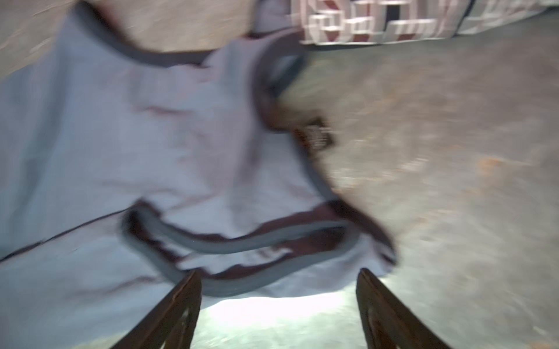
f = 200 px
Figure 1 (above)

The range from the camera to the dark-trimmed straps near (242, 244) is 20.7 cm.
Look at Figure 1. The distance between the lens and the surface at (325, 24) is 15.8 cm.
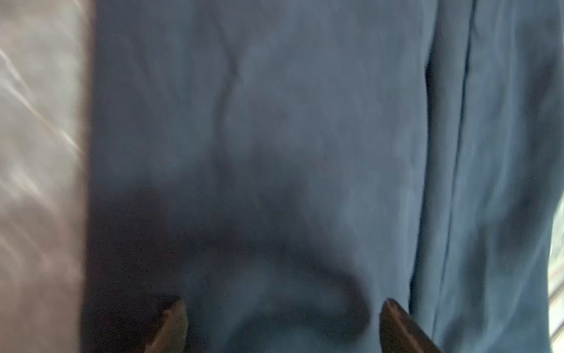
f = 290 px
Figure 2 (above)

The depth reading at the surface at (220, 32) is 8.9 cm.
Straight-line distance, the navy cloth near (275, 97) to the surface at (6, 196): 8.0 cm.
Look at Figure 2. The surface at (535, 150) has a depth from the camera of 17.1 cm.
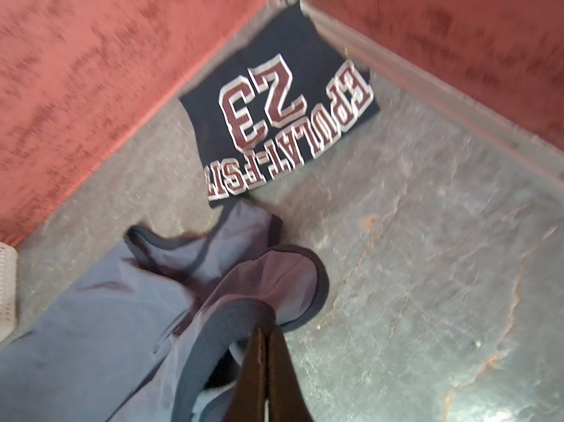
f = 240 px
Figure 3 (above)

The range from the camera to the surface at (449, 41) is 30.3 cm.
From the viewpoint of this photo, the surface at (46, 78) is 36.9 cm away.
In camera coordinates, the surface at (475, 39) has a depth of 27.8 cm.
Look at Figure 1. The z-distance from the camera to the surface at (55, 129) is 25.4 cm.
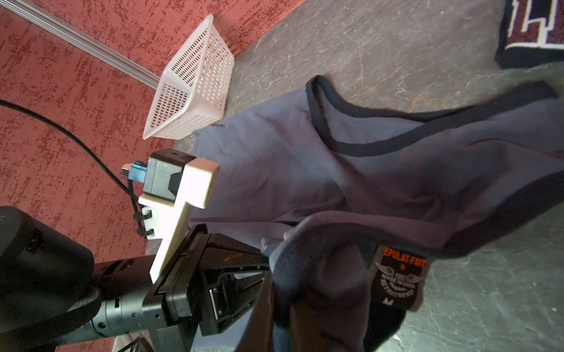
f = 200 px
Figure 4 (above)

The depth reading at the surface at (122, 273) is 17.4 cm.
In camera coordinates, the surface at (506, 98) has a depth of 15.6 cm.
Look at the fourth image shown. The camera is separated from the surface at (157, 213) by 15.5 cm.
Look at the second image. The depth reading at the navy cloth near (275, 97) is 9.6 cm.
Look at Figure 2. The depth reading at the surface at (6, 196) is 7.9 cm.
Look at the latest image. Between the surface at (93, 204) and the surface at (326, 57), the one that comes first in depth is the surface at (326, 57).
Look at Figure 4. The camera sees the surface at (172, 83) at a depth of 72.2 cm.
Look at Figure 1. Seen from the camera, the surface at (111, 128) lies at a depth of 23.9 cm.
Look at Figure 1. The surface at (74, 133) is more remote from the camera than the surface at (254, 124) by 4.2 cm.
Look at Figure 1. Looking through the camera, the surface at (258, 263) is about 20.6 cm away.
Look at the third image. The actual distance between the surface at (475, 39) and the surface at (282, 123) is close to 23.0 cm.
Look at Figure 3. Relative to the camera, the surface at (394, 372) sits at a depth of 23.9 cm.
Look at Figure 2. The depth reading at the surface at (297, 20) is 9.4 cm.
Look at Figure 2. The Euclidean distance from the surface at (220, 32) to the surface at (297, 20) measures 2.6 cm.
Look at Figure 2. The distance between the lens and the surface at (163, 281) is 9.9 cm.
